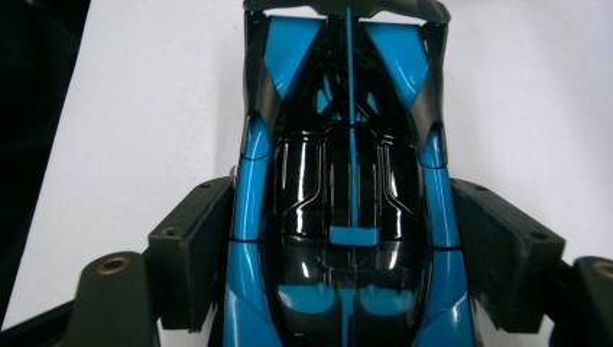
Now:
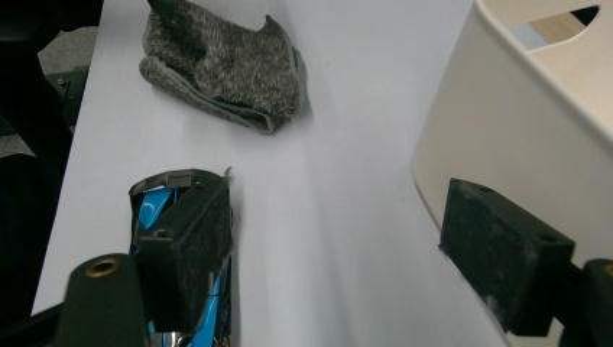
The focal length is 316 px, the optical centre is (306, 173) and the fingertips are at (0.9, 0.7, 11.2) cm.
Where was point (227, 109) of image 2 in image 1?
out of view
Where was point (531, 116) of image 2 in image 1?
out of view
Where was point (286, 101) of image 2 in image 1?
out of view
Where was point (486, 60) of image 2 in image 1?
out of view
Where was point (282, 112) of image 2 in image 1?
out of view
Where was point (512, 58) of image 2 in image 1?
out of view
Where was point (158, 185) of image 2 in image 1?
[299, 5]
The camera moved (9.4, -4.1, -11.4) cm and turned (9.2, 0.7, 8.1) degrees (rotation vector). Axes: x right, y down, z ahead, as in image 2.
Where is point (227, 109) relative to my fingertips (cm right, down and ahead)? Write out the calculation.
Match in image 1: out of view, so can't triangulate
Estimated depth: about 28.0 cm
Right of the camera = (x - centre x) * depth / focal length = (227 - 306) * 28.0 / 316 = -7.0 cm
Down from the camera = (y - centre y) * depth / focal length = (109 - 173) * 28.0 / 316 = -5.7 cm
From the fingertips = (right, down, depth) - fingertips = (-7.0, -5.7, 28.0) - (0.9, 0.7, 11.2) = (-7.9, -6.4, 16.8) cm
Is that point where the fingertips would close? no
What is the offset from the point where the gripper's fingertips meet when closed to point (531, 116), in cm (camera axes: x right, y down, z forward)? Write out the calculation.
Match in image 1: out of view, so can't triangulate
Estimated depth: about 13.0 cm
Right of the camera: about 9.4 cm
Down from the camera: about -2.4 cm
From the fingertips = (right, down, depth) - fingertips = (9.4, -2.4, 13.0) - (0.9, 0.7, 11.2) = (8.5, -3.1, 1.8) cm
Is that point where the fingertips would close? no
